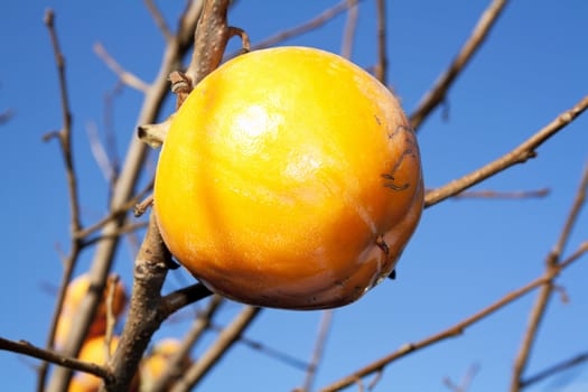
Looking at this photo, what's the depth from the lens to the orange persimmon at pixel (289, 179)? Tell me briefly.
Estimated at 29.3 centimeters.

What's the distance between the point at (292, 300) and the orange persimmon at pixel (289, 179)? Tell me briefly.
They're about 4.2 centimeters apart.

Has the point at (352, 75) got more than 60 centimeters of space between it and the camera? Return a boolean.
false

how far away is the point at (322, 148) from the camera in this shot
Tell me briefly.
It's 29.4 centimeters away.

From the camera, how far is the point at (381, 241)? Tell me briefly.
About 31.1 centimeters.

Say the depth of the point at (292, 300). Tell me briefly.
About 31.7 centimeters.

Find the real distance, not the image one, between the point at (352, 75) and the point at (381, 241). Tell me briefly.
approx 4.8 centimeters

